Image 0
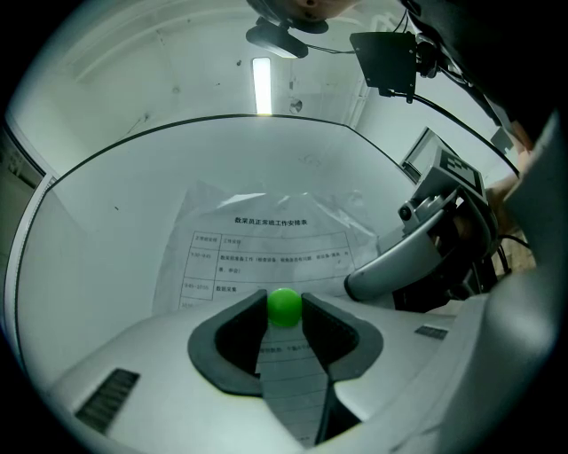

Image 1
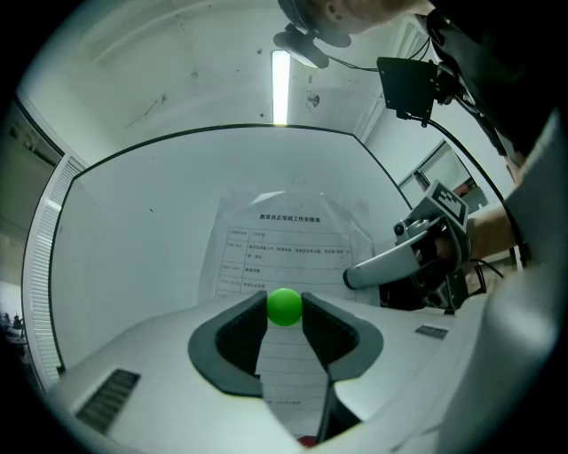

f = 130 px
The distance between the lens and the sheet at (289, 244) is 0.220 m.
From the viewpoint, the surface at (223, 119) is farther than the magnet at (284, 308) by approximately 1.632 m.
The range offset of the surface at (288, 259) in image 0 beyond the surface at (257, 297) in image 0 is 0.033 m.
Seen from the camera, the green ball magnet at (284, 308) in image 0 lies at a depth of 0.102 m.
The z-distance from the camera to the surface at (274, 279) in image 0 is 0.111 m.
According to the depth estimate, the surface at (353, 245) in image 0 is 0.144 m from the camera.
